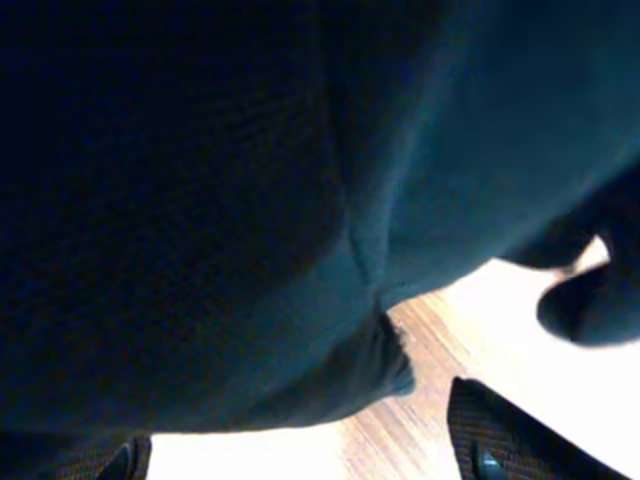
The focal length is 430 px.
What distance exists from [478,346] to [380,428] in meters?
0.100

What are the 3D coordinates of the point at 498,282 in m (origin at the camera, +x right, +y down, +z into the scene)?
(0.146, 0.034, 0.356)

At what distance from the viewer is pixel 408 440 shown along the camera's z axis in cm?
33.2

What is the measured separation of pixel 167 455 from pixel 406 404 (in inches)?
7.70

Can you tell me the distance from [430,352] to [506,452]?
28.5 centimetres

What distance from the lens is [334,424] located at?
0.339 meters

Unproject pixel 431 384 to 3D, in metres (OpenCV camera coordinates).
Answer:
(0.087, 0.113, 0.340)

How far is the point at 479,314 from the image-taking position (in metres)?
0.351

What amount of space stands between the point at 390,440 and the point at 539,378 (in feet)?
0.409

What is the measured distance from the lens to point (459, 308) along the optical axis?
35.3 cm

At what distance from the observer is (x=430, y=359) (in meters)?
0.345

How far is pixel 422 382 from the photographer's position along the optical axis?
1.120 feet

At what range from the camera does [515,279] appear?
0.355 metres

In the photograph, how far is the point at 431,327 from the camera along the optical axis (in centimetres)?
35.2

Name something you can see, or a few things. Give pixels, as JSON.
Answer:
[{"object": "dark fabric", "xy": [155, 200]}]
